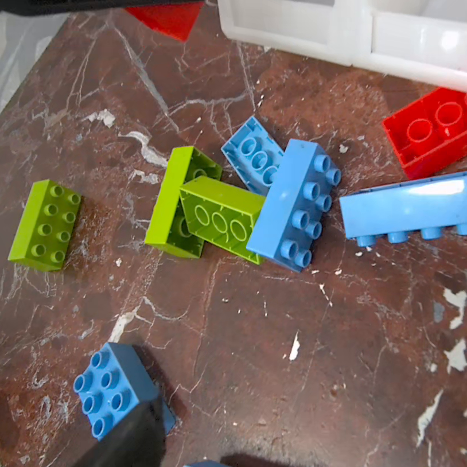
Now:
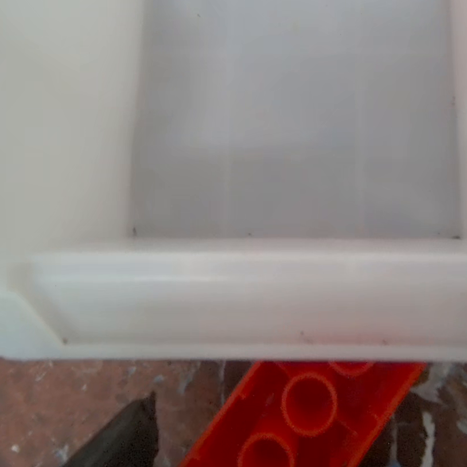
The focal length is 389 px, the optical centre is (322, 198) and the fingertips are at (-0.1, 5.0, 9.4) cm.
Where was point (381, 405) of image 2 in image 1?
out of view
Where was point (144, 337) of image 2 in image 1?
[398, 56]
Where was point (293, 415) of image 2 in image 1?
[439, 116]
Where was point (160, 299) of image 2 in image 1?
[412, 35]
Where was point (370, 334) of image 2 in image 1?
out of view
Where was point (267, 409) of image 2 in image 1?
[429, 110]
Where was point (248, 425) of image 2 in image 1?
[418, 114]
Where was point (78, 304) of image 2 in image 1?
[382, 35]
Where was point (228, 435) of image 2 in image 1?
[409, 114]
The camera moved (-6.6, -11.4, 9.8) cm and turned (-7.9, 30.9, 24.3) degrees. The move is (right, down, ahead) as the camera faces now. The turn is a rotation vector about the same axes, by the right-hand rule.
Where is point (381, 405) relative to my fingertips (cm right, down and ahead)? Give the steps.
In image 1: out of view, so can't triangulate
Depth by eye ≈ 9.1 cm
Right of the camera ≈ 1.4 cm
Down from the camera ≈ 4.5 cm
Offset = (right, down, depth) − fingertips = (1.4, 4.5, 9.1) − (-0.1, 5.0, 9.4) = (1.5, -0.5, -0.3) cm
Between the fingers? yes
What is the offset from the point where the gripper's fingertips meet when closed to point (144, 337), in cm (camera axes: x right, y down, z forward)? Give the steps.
In image 1: (398, 56)
Lens distortion: small, but non-square pixels can throw off triangulation
Depth by eye ≈ 8.3 cm
Right of the camera ≈ -3.8 cm
Down from the camera ≈ 2.8 cm
Offset = (right, down, depth) − fingertips = (-3.8, 2.8, 8.3) − (-0.1, 5.0, 9.4) = (-3.7, -2.2, -1.1) cm
Between the fingers? no
